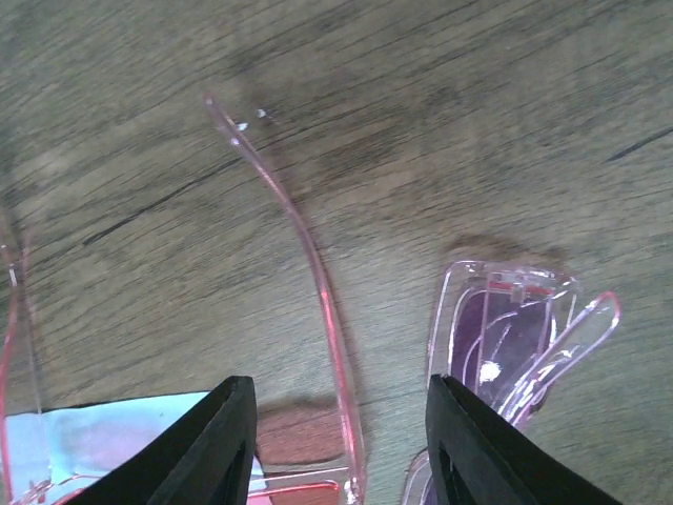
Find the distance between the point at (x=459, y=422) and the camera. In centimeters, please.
7.5
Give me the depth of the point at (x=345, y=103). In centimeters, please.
13.4
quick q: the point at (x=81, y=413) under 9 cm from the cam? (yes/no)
no
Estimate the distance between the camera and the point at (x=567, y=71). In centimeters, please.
12.2
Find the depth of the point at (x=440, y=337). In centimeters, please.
14.9
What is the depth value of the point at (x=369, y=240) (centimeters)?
14.5
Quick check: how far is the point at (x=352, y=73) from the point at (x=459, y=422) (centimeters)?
10.7
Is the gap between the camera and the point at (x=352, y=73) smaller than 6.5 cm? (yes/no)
no
